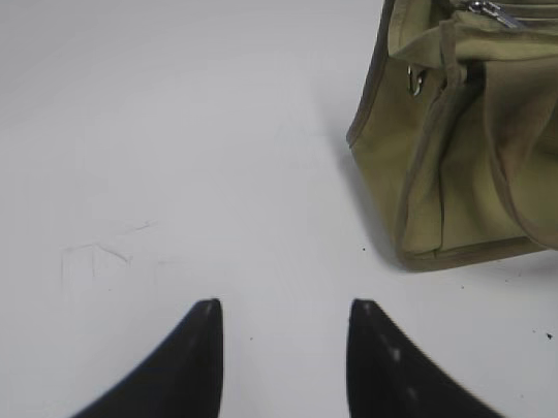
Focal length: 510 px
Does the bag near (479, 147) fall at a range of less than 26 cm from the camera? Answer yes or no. no
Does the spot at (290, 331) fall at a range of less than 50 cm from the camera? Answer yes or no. yes
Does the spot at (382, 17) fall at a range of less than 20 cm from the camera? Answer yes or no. no
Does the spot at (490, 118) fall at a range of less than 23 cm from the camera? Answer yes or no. no
